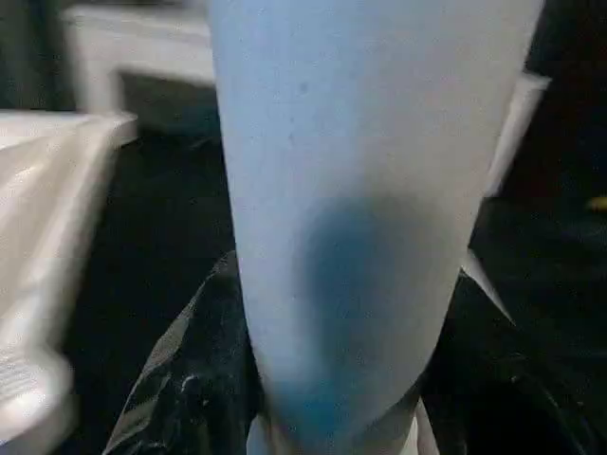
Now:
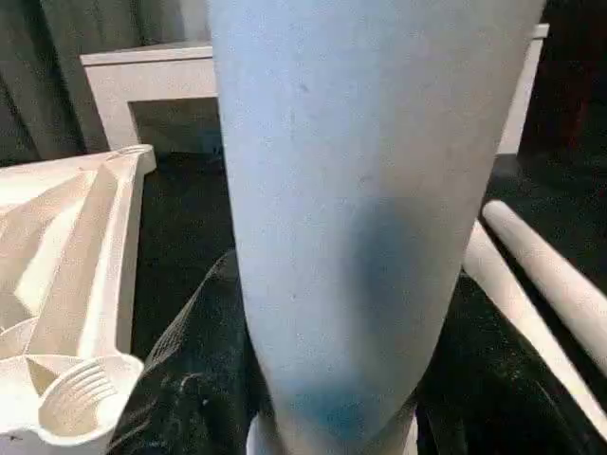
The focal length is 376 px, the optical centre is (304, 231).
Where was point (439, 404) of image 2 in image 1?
on the gripper
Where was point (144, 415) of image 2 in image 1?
on the gripper
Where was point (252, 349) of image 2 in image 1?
on the gripper
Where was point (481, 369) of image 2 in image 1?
on the gripper
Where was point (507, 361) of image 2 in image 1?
on the gripper
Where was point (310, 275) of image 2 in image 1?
moved
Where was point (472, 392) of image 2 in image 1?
on the gripper
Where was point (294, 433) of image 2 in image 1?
out of view
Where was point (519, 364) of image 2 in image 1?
on the gripper
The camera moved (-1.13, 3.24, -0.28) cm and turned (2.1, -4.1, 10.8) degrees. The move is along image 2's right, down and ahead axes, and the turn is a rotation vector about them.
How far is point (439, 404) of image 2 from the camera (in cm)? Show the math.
Same point in image 1: it moves with the camera, so can't triangulate
Depth: about 7.5 cm
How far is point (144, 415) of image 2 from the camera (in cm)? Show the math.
Same point in image 1: it moves with the camera, so can't triangulate
Depth: about 5.3 cm
